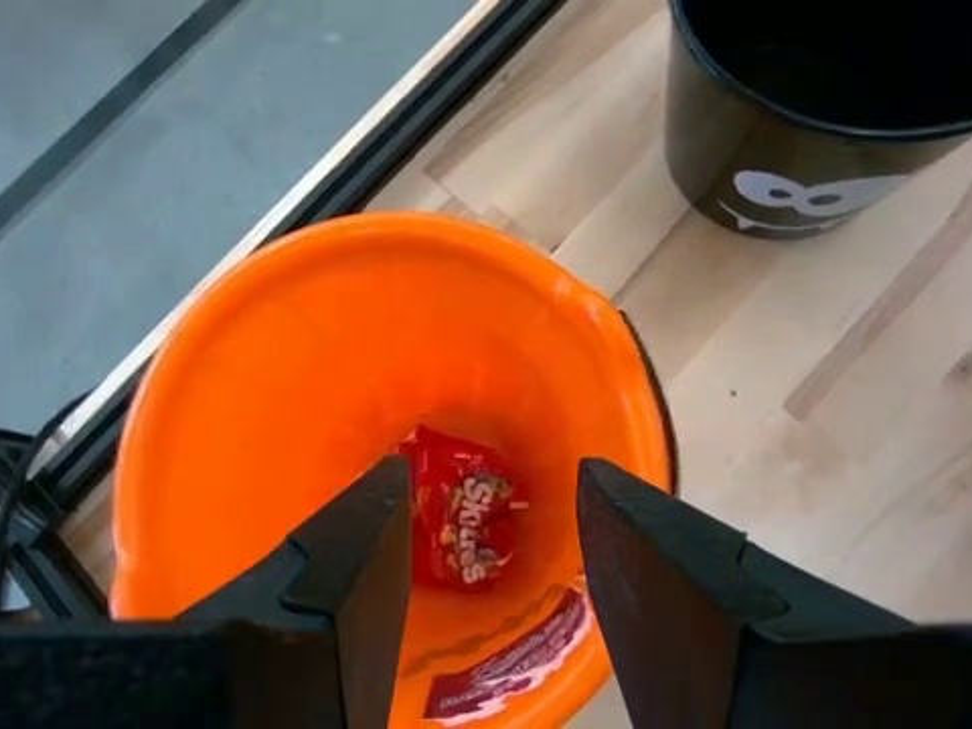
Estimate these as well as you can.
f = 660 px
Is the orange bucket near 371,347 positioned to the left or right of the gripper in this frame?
Left.
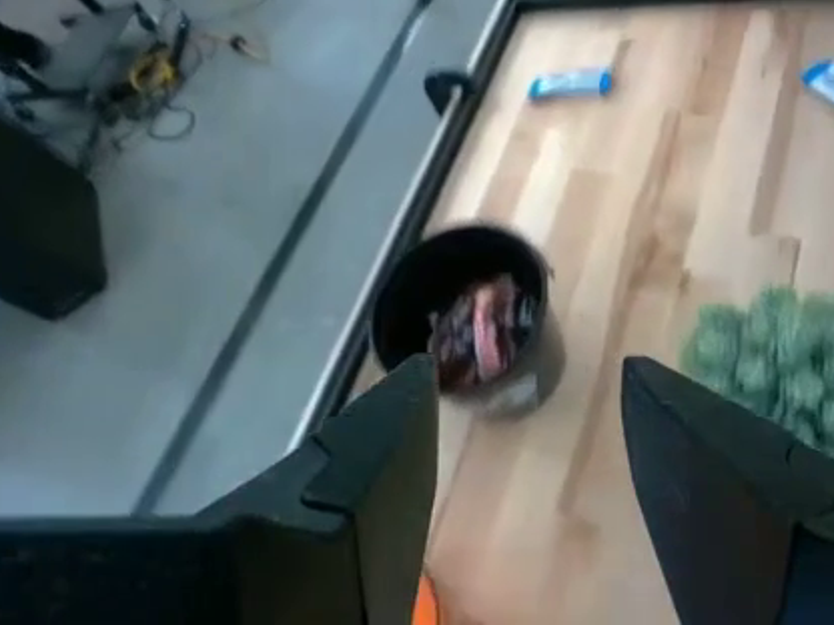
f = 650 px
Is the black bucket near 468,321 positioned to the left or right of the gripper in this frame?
Left.
